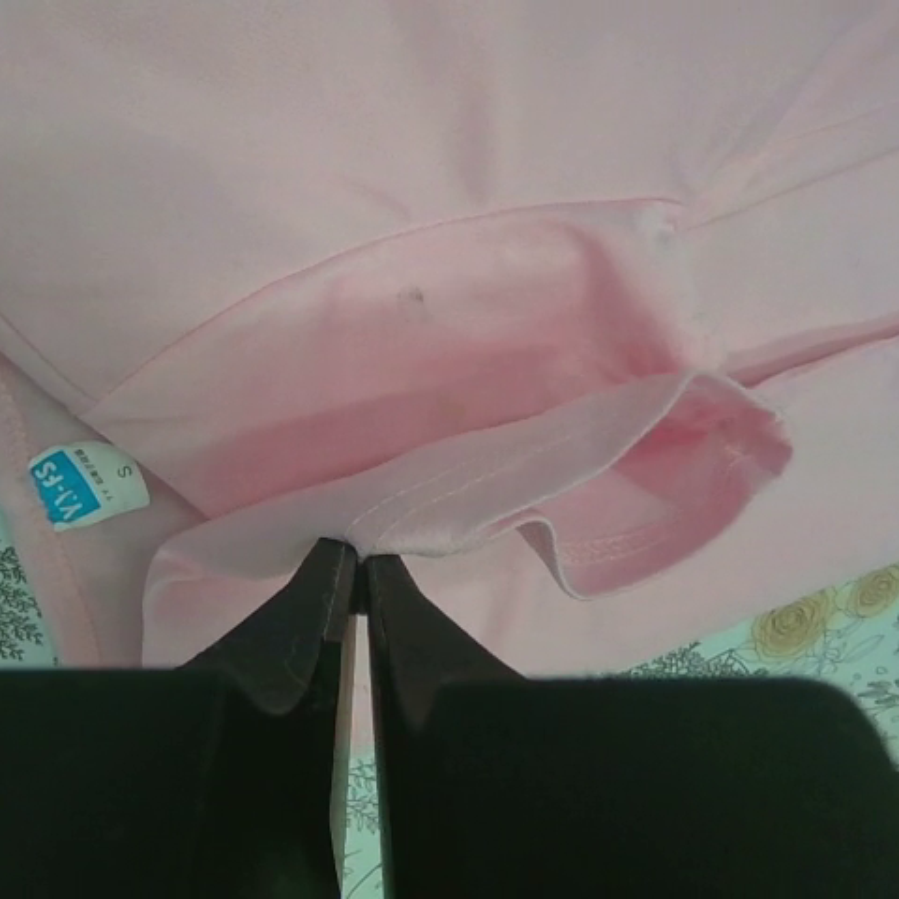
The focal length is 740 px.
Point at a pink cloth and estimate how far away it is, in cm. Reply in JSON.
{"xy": [484, 289], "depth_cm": 21.6}
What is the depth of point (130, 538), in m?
0.217
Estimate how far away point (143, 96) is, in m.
0.177
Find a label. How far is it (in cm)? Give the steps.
Pixel: (88, 482)
Endpoints: (76, 444), (101, 520)
Apparent size = √((101 − 76)² + (520 − 444)²) = 80 px
True size ≈ 2.4 cm
Depth = focal length × true size / apparent size = 740 × 2.4 / 80 = 22.2 cm
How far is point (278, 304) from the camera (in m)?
0.197
